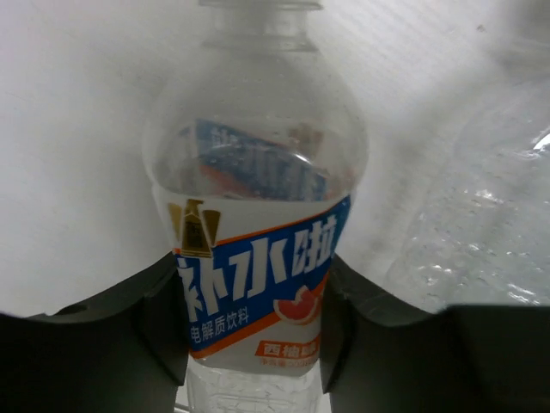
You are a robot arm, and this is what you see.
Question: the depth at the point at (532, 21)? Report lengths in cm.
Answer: 11.6 centimeters

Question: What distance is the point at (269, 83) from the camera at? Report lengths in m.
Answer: 0.128 meters

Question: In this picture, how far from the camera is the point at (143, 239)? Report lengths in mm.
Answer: 171 millimeters

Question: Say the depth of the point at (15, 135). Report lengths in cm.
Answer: 14.3 centimeters

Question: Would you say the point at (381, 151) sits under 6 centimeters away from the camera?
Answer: no

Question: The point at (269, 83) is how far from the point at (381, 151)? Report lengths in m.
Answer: 0.055 meters

